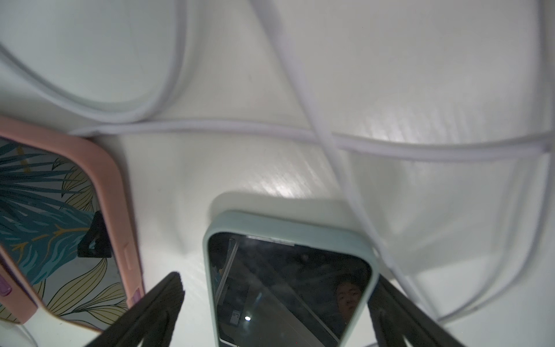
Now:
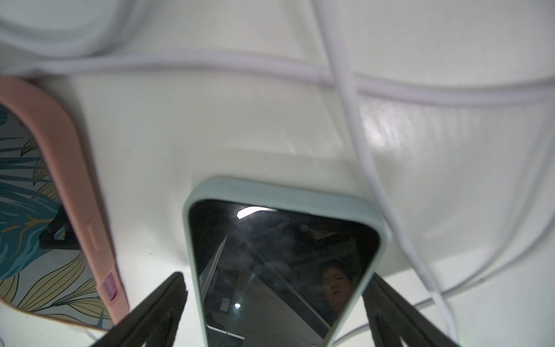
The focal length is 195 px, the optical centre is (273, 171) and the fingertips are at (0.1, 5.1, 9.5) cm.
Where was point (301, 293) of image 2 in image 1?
[312, 310]
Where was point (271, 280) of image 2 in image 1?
[278, 301]
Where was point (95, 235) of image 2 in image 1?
[129, 256]
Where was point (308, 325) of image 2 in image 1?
[319, 341]
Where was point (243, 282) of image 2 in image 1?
[252, 301]
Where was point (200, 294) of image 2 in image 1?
[214, 311]
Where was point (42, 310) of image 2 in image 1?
[65, 315]
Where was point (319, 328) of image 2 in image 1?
[329, 343]
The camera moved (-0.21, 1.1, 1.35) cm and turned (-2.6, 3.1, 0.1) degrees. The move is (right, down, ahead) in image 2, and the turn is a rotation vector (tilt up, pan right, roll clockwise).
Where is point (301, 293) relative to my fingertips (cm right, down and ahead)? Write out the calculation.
Same point in image 1: (312, 310)
Lens distortion: small
Corrected for the turn = (312, 310) rotated by (2.6, -3.1, -0.1) degrees = (300, 296)
Disparity in y = 296 - 293 = 3 px, too small to triangulate
Depth ~ 8.5 cm
Right of the camera ~ 1.2 cm
Down from the camera ~ 5.0 cm
From the fingertips = (right, down, depth) - fingertips = (1.2, 5.0, 8.5) - (0.1, 5.1, 9.5) = (1.1, -0.1, -1.0) cm
Is that point where the fingertips would close? yes
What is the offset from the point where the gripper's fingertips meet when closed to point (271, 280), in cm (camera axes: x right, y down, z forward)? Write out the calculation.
Same point in image 1: (278, 301)
Lens distortion: small
Corrected for the turn = (278, 301) rotated by (2.6, -3.1, -0.1) degrees = (268, 289)
Disparity in y = 289 - 280 = 9 px, too small to triangulate
Depth ~ 8.3 cm
Right of the camera ~ -0.1 cm
Down from the camera ~ 4.4 cm
From the fingertips = (right, down, depth) - fingertips = (-0.1, 4.4, 8.3) - (0.1, 5.1, 9.5) = (-0.2, -0.7, -1.2) cm
Is that point where the fingertips would close? maybe
